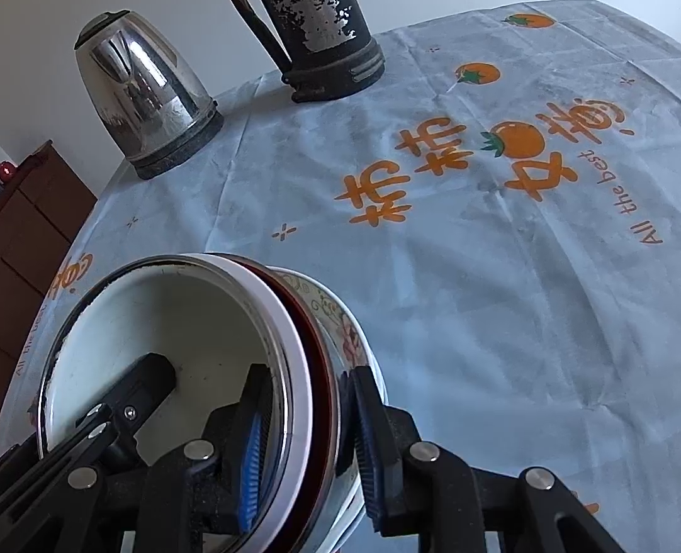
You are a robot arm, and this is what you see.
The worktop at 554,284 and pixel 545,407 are 7.5 cm apart.
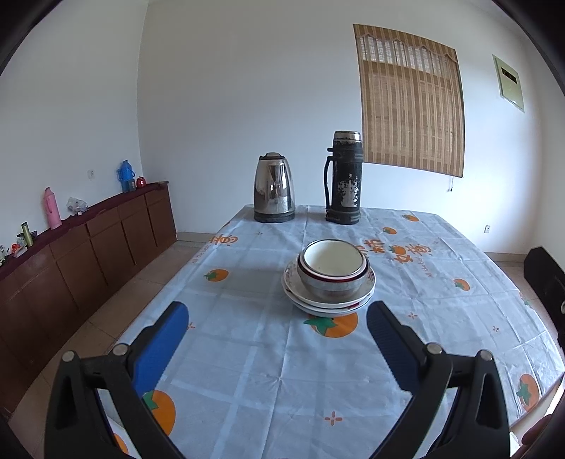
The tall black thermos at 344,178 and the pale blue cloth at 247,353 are 61.8 cm apart.
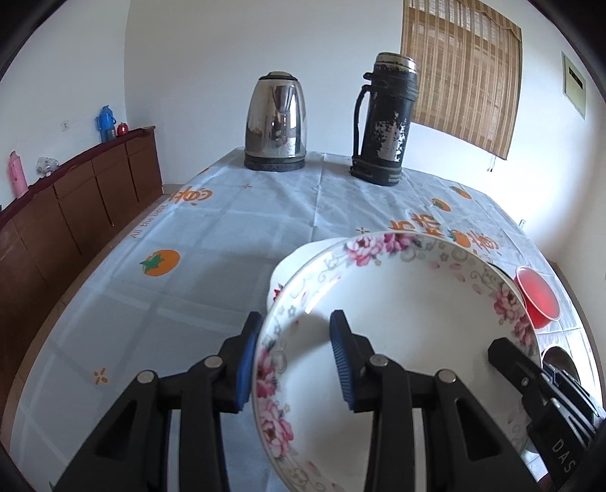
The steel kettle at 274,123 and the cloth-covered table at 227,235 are 32.2 cm apart.
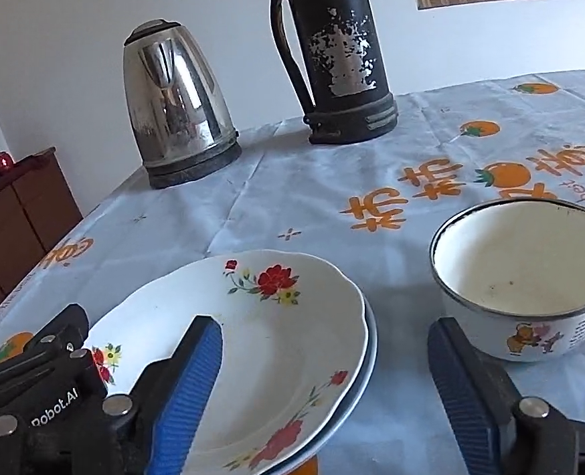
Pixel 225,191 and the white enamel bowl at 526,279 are 38.1 cm apart.
